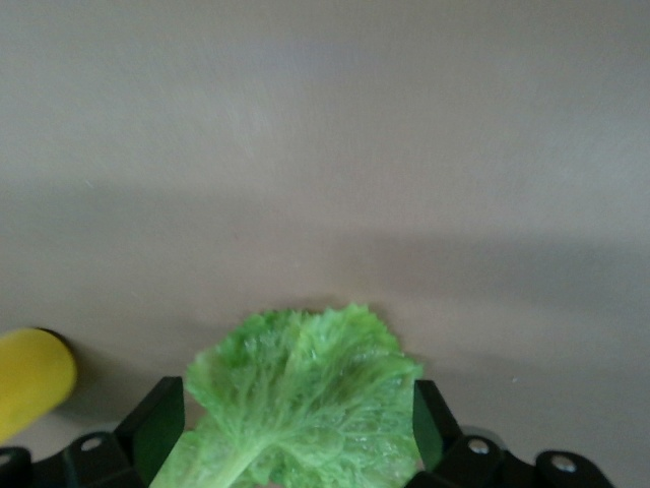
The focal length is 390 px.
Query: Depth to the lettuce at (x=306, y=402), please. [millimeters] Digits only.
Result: 196
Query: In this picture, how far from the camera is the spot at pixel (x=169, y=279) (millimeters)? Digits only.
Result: 213
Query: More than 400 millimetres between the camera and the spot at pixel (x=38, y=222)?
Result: No
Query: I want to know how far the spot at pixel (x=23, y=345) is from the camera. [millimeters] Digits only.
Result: 204
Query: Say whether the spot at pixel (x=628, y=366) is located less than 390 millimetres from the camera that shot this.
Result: Yes
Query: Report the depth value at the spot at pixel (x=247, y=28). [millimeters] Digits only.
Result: 190
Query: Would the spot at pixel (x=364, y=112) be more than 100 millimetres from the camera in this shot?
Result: Yes
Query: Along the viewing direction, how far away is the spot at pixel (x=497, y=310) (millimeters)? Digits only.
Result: 200
